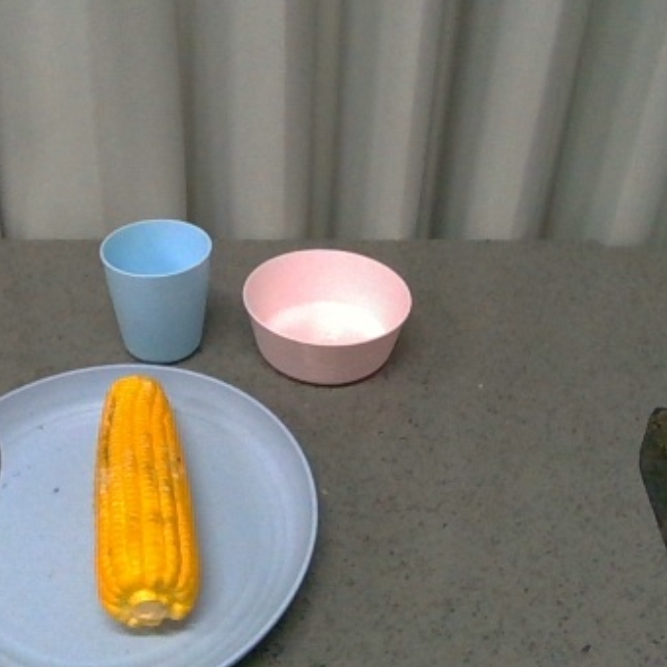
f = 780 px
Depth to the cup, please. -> From where the picture was taken, the cup is about 57.9cm away.
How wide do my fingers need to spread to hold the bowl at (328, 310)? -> Edge to edge, the bowl at (328, 310) spans 11.3cm.
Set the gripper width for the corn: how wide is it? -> The estimated width of the corn is 4.7cm.
